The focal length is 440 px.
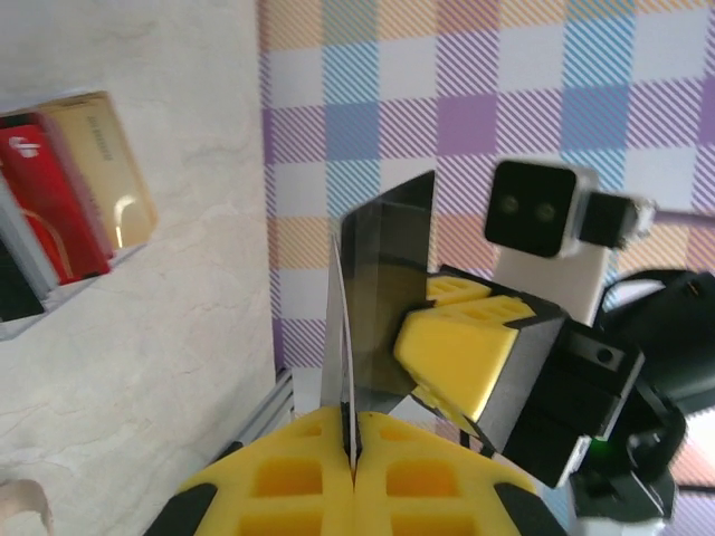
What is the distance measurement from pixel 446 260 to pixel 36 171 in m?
0.576

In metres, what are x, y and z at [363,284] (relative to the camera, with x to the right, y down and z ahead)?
(0.004, 0.004, 0.124)

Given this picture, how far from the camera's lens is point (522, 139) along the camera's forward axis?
2.136 feet

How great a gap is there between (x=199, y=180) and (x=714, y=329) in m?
0.455

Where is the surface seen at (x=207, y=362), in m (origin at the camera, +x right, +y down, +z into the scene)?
(-0.165, 0.106, 0.501)

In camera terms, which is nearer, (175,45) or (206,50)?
(175,45)

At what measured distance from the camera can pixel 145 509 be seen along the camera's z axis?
396mm

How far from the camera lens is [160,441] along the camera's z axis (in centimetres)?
41.7

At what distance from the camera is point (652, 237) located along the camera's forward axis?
0.631m

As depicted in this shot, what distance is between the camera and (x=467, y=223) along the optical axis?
0.688 m

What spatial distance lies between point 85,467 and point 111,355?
0.084 metres

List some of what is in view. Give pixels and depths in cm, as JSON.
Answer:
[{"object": "satin gold card", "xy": [106, 168], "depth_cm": 25.4}, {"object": "shiny red card", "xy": [50, 202], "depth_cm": 23.2}]

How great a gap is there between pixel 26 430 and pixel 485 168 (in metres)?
0.625

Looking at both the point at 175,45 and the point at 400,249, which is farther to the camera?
the point at 175,45

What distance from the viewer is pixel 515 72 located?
0.638 meters

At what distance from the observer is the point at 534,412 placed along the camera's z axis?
0.602ft

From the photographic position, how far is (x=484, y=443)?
6.46 inches

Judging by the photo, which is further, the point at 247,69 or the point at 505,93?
the point at 505,93
